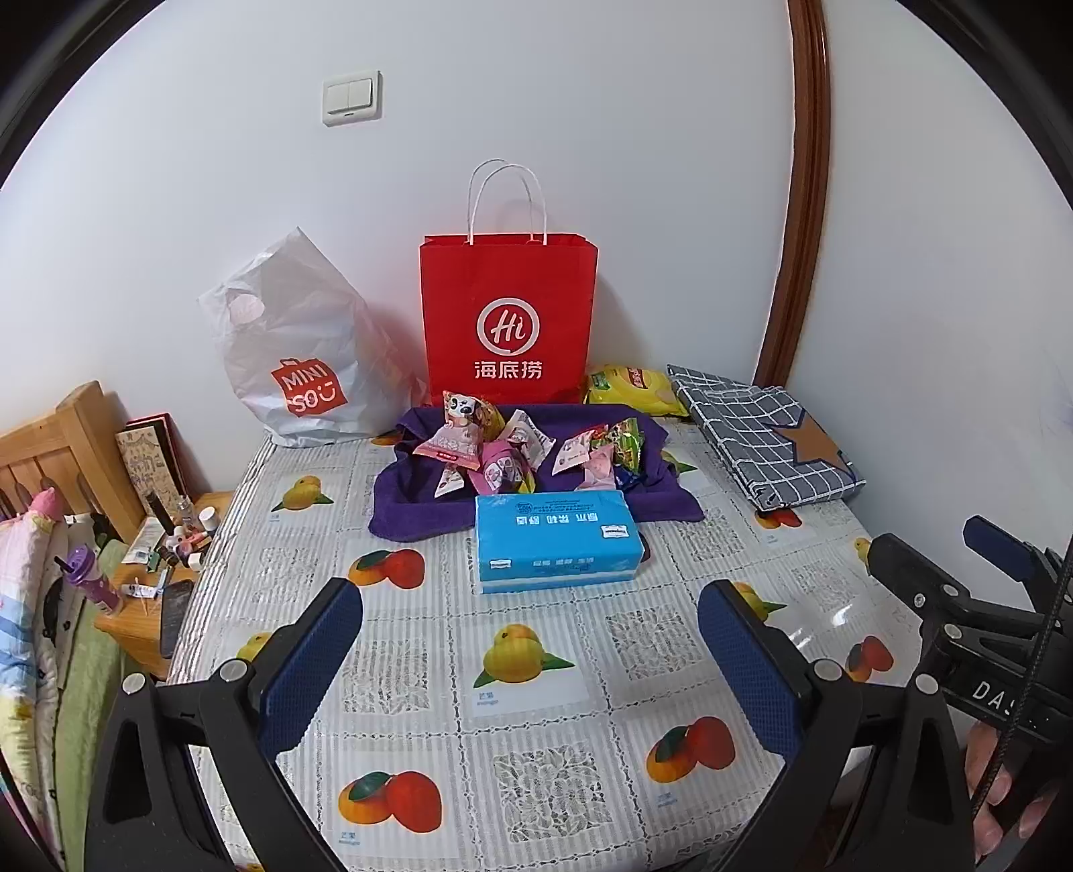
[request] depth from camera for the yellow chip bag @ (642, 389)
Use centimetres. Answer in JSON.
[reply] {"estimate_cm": 65.8}
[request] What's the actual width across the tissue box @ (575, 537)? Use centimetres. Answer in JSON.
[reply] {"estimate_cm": 9.3}
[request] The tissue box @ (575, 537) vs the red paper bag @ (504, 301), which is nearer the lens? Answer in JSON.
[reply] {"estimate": "tissue box"}
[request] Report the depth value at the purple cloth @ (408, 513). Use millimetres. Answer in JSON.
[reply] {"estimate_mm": 425}
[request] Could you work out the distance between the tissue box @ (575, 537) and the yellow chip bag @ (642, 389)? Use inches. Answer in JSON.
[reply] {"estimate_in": 14.6}
